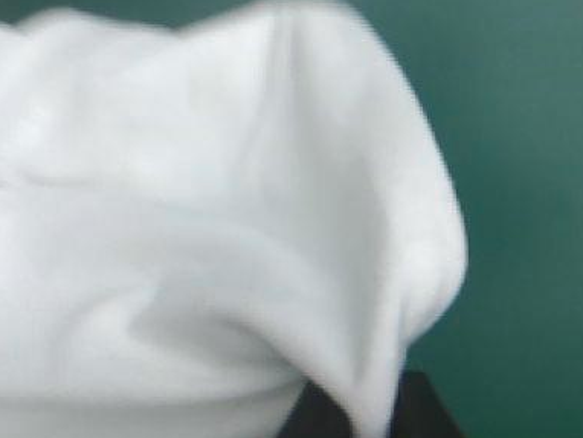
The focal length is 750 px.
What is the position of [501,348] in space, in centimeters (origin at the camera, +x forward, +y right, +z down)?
(20.0, 5.7, 3.5)

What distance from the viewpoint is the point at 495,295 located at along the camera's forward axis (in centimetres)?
19.5

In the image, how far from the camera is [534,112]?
0.178 metres

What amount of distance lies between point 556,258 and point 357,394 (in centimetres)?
10.6

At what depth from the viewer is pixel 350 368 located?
10.3 cm

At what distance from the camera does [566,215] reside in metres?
0.186

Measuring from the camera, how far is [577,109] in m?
0.177

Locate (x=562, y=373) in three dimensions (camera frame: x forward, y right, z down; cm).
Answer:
(19.9, 7.3, 4.2)

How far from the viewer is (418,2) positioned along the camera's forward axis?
0.569 feet

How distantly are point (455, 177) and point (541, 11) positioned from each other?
4.4 cm

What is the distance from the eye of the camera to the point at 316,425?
0.321ft

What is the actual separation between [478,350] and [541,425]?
2.9cm

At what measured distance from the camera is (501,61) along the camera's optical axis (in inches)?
6.91

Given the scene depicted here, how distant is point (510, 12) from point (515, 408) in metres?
0.106

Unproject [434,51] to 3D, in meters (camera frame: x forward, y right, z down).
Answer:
(0.177, 0.034, -0.040)

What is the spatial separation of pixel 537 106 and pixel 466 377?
76mm

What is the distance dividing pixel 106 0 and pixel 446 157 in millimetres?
89

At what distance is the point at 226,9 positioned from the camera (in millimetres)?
180
